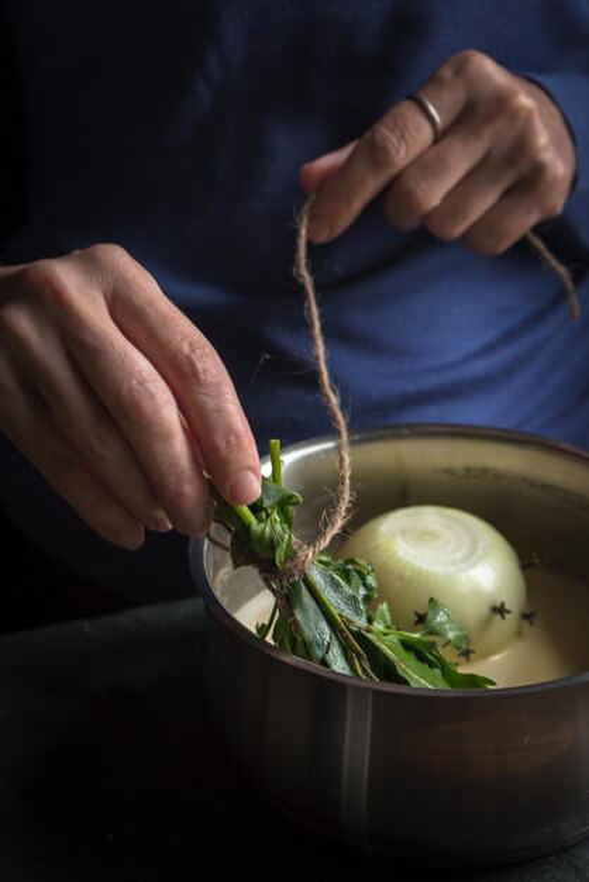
1. Depth estimate for the halved onion at <444, 571>, please. (in cm)
About 63.3 cm
2. Tell me how far it is between the spot at <375, 226> and the herb bundle at <336, 599>. (in cm)
About 26.1 cm
3. Depth-wise, which is further back, the spot at <107, 48> or the spot at <568, 753>?
The spot at <107, 48>
4. Range to the green leaf at <407, 662> in cm?
About 56.4 cm
5. I'd like the distance from the camera to the herb bundle at <336, 599>. (in cm)
About 57.8 cm
6. Give me the range from the camera to the spot at <375, 226>. (in cm)
About 77.8 cm
7. I'd like the distance from the camera to the spot at <171, 193>. (in cm)
About 77.0 cm
8. Using depth, how far is the green leaf at <407, 662> from the spot at <171, 193> in cm?
About 30.5 cm
